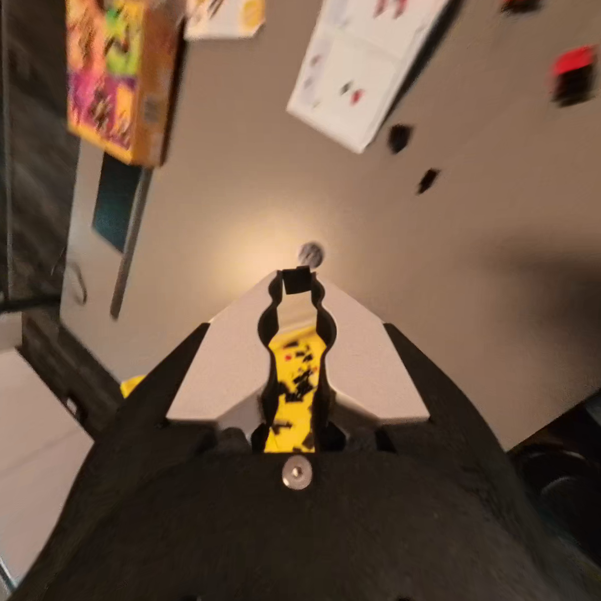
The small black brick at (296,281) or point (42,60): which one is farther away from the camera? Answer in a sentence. Between the small black brick at (296,281) and point (42,60), the more distant from the lens is point (42,60).
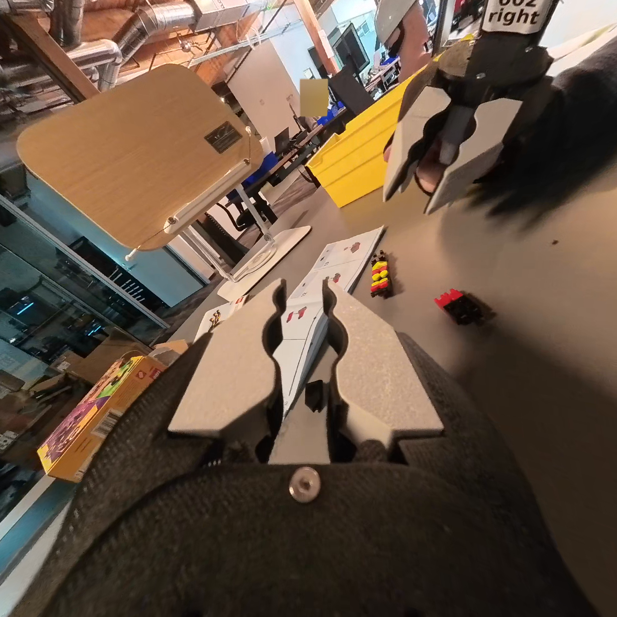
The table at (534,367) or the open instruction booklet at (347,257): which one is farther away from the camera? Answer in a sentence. Between the table at (534,367) and the open instruction booklet at (347,257), the more distant from the lens is the open instruction booklet.
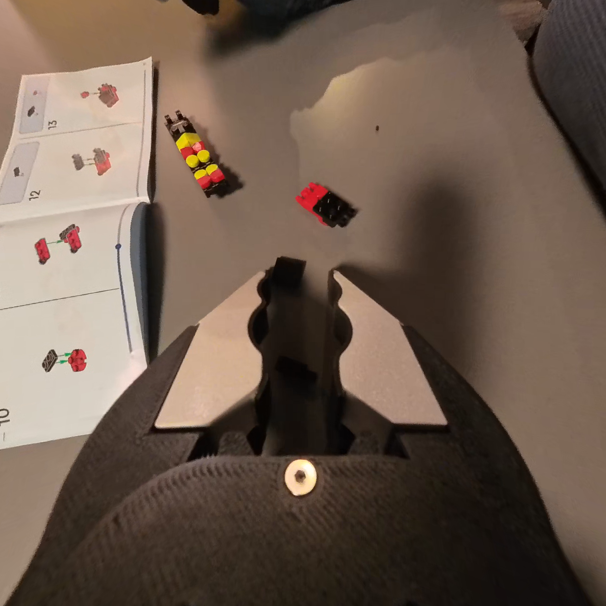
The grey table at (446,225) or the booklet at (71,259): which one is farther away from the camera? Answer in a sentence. Between the grey table at (446,225) and the booklet at (71,259), the more distant from the lens is the grey table.
